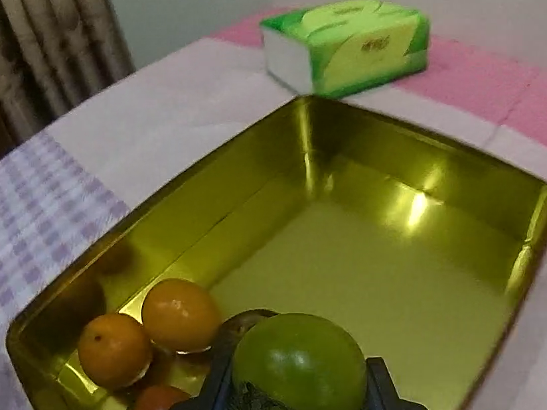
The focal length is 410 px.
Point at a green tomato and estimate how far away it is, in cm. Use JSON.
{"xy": [299, 377], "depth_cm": 9.6}
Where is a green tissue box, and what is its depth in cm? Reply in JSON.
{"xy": [348, 45], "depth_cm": 30.4}
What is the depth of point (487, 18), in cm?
35.4
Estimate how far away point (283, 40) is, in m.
0.32
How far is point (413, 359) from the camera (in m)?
0.18
